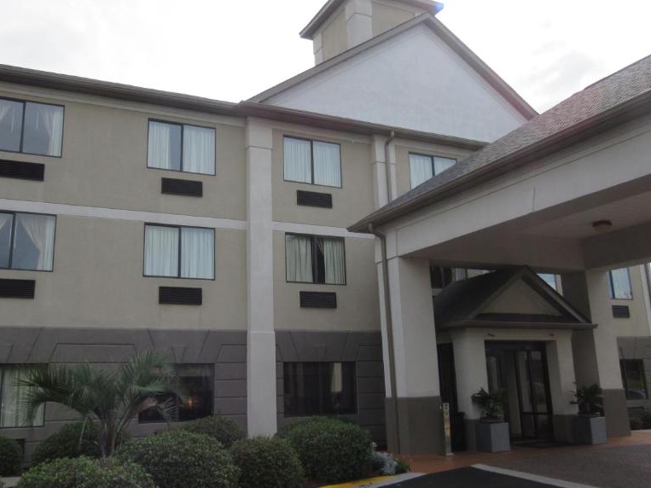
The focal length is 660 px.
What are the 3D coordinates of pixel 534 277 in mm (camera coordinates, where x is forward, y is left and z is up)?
(17376, -5379, -861)

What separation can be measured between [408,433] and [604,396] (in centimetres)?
617

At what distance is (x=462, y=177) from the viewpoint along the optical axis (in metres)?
13.7

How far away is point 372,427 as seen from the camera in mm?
18470

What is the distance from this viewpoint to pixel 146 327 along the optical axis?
16.4 metres

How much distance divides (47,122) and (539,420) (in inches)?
584

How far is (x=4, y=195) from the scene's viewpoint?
15535 millimetres

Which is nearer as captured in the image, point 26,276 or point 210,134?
point 26,276

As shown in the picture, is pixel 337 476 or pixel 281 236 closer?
pixel 337 476

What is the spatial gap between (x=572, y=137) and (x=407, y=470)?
6999 millimetres

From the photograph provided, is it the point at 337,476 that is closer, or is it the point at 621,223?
the point at 337,476

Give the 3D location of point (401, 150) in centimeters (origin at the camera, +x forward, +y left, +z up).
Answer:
(2103, -240, 297)

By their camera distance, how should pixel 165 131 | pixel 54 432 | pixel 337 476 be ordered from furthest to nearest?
pixel 165 131 > pixel 54 432 > pixel 337 476

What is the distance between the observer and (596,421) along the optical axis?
55.6ft

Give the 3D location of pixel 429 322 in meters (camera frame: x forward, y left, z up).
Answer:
(16.32, -2.53, -1.90)

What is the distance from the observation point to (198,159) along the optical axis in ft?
59.3

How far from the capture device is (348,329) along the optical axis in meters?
18.9

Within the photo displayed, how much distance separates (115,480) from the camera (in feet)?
26.6

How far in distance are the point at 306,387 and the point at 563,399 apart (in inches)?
260

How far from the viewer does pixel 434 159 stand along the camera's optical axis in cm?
2160

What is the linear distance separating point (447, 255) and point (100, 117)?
9600mm

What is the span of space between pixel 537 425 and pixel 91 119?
46.2ft

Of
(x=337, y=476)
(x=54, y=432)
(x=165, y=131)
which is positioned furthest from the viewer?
(x=165, y=131)
